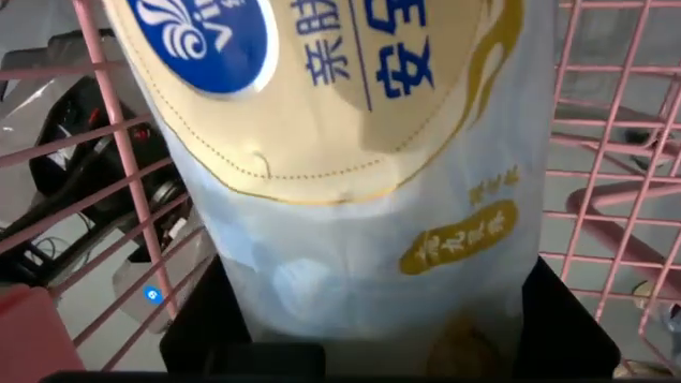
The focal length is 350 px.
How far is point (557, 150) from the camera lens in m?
0.71

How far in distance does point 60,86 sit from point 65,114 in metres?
0.07

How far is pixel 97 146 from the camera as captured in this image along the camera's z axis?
692 mm

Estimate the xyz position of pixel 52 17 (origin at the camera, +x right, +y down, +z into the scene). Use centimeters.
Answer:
(-69.0, -41.7, 83.1)

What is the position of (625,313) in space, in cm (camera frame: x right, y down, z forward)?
(68.7, 29.4, 84.1)

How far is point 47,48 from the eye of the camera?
2.057ft

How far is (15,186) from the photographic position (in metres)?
0.74

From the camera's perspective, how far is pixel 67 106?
0.67 meters

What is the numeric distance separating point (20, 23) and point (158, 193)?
0.61 m

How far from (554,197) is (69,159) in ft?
3.49

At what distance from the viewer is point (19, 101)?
66.8 centimetres

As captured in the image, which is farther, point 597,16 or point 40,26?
point 40,26

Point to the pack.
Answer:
(351, 160)

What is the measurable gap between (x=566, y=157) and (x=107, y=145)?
0.92 metres

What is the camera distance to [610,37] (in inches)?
24.40

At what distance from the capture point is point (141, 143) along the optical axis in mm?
635
